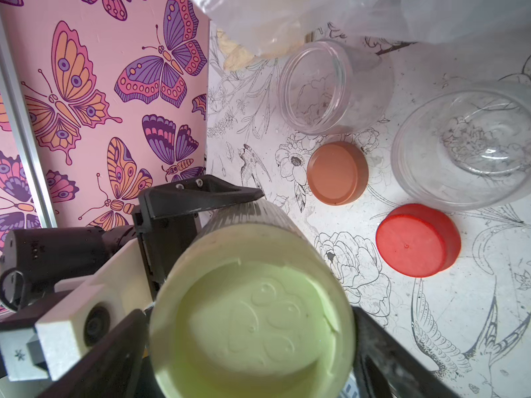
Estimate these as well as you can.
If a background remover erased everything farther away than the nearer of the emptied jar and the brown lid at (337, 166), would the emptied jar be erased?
no

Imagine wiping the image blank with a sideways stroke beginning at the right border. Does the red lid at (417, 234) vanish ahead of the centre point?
yes

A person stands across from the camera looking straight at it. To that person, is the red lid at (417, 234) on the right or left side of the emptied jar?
left

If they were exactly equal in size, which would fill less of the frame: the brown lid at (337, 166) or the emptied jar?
the brown lid

